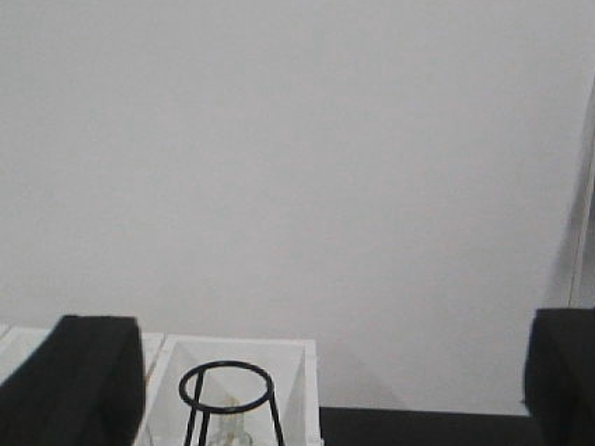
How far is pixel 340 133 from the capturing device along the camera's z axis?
735 millimetres

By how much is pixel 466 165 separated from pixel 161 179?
331 mm

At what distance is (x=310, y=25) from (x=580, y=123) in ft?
1.01

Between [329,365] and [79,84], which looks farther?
[329,365]

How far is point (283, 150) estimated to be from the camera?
29.21 inches

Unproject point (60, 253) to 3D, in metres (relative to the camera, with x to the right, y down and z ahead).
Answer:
(-0.259, 0.033, 0.783)

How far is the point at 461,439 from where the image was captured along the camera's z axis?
2.538 ft

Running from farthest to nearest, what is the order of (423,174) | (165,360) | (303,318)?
1. (303,318)
2. (423,174)
3. (165,360)

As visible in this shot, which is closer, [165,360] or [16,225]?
[165,360]

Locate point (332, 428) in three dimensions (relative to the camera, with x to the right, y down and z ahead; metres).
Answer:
(0.040, 0.228, 0.786)

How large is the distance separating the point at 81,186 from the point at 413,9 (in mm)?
400

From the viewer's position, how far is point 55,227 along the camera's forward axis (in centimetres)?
77.4

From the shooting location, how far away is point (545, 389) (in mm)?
107

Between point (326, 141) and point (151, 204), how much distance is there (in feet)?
0.67

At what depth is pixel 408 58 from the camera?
2.329 feet

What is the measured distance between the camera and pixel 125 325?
113 millimetres

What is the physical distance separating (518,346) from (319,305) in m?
0.23

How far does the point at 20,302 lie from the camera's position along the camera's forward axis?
800 millimetres

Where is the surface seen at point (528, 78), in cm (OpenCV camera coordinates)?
(24.5, -15.3, 71.3)

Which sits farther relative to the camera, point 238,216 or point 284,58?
point 238,216

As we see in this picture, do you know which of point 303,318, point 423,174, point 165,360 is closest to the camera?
point 165,360

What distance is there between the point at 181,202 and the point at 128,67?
153 millimetres

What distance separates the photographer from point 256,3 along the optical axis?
27.49 inches
